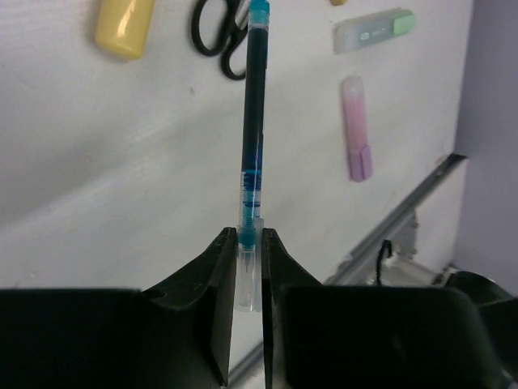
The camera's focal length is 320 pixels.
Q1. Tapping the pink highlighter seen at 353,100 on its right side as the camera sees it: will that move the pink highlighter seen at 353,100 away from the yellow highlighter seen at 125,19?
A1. No.

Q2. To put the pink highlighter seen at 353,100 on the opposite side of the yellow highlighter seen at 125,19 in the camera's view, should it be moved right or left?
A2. Left.

